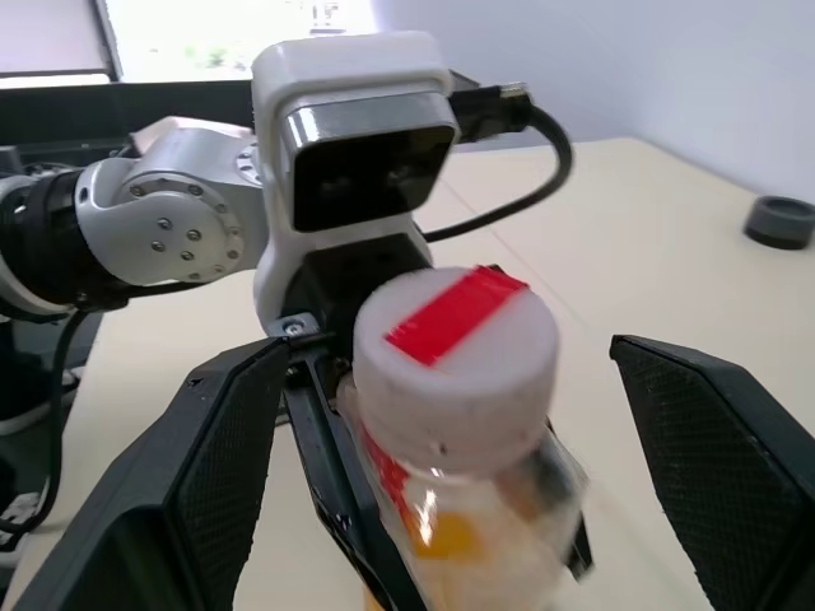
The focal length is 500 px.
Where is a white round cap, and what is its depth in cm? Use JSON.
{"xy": [465, 414], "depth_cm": 8.0}
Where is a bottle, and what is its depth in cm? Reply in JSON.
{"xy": [442, 401], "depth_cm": 7.9}
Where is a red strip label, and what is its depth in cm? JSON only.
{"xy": [434, 330], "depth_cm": 8.8}
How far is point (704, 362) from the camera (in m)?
0.08
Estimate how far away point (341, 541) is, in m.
0.10
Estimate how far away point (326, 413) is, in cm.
11.9
